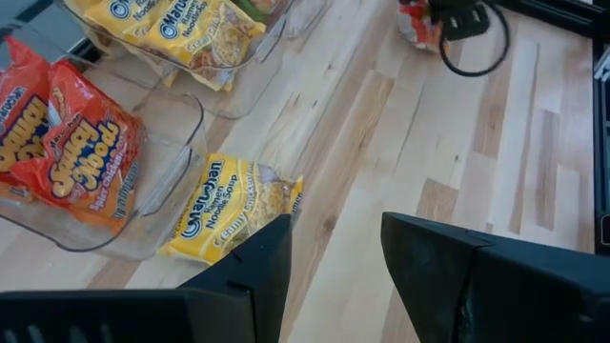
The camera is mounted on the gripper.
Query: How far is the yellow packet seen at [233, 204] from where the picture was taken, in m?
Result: 0.321 meters
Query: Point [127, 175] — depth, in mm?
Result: 334 millimeters
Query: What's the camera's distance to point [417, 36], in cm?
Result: 51.1 centimeters
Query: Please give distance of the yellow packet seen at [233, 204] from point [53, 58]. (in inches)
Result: 12.7 inches
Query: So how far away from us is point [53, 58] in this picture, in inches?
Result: 15.6 inches
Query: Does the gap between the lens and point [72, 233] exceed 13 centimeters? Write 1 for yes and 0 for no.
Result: 1
